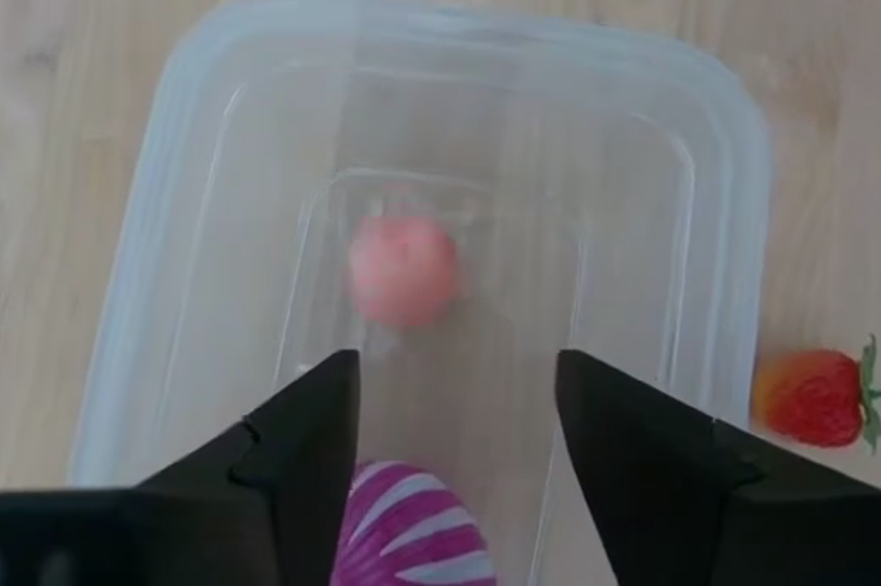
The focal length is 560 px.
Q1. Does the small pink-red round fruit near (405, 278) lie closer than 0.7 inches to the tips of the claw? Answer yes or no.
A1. no

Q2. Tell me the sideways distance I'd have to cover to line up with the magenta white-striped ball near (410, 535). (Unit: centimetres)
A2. left: 1.0 centimetres

